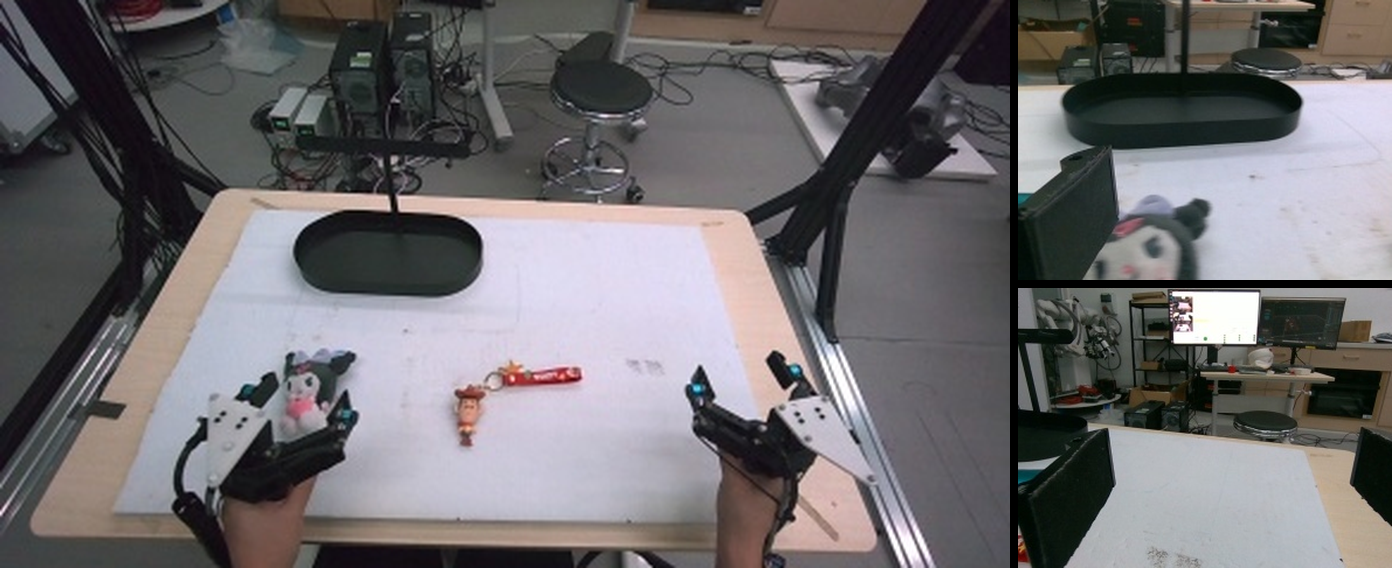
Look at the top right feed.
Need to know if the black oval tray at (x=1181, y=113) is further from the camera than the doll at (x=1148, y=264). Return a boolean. True
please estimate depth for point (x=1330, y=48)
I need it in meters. 2.810 meters
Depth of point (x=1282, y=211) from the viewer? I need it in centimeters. 26.1 centimeters
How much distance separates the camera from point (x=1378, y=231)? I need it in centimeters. 24.3 centimeters
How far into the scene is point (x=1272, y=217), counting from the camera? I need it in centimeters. 25.4 centimeters
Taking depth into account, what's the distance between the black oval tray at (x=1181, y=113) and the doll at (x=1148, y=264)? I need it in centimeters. 28.4 centimeters
